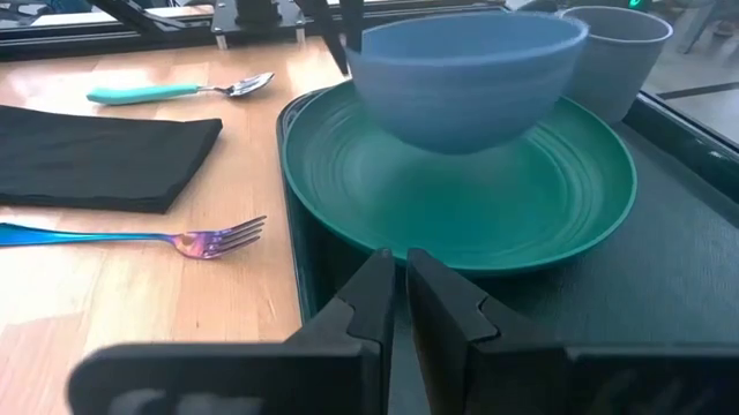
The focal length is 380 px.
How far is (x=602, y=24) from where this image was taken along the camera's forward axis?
0.338 metres

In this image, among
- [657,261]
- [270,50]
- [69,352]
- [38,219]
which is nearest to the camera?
[69,352]

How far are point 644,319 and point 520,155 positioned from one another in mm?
154

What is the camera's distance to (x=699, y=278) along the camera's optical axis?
23.4cm

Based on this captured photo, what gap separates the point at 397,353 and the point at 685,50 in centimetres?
347.0

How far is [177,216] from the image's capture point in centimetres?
27.7

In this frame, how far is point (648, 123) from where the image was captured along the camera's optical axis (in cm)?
34.3

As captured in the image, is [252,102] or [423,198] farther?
[252,102]

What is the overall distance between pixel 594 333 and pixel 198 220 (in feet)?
0.872

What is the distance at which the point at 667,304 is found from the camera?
221mm

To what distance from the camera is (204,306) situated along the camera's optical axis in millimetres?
223

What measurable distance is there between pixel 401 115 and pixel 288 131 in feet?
0.310

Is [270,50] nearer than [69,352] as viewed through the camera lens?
No

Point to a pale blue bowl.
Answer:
(469, 75)

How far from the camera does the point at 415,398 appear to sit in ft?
0.599

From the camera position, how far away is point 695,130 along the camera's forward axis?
31.8cm

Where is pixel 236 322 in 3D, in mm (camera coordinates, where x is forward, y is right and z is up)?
(215, -76, -66)

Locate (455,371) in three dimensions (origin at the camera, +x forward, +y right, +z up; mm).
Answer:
(69, 16, -31)
